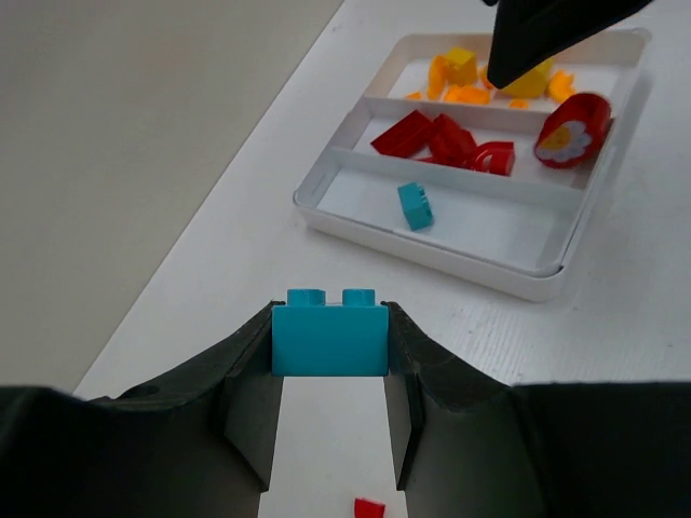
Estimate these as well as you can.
How far from the camera would you say the surface at (370, 71) is?
0.559 m.
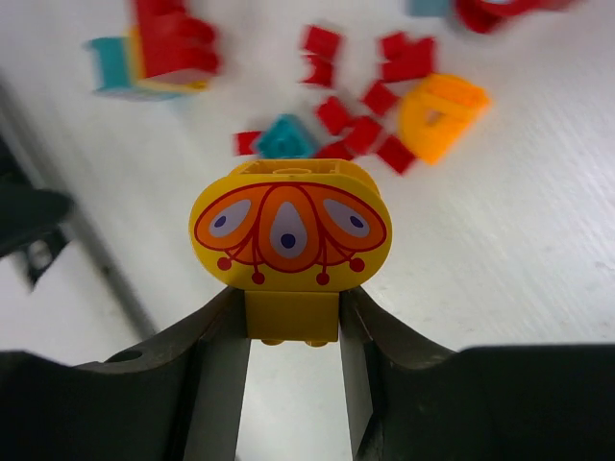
How far from the camera would you say the surface at (375, 271) is?
0.120 m.
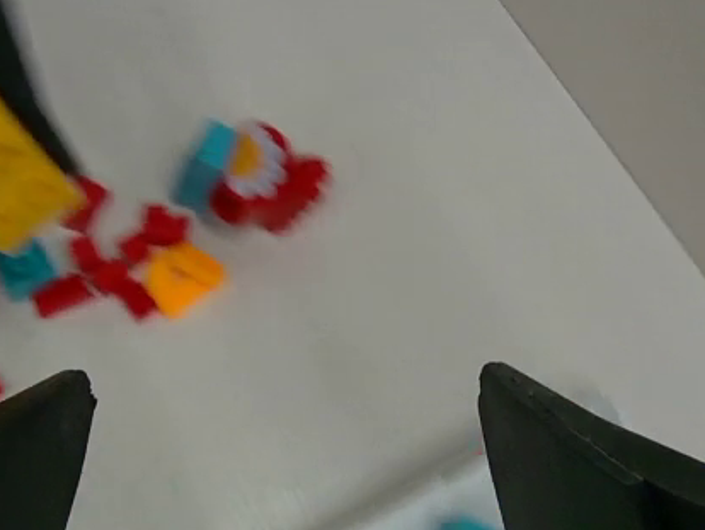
How far from the camera would you say the surface at (409, 244) is?
0.494 m.
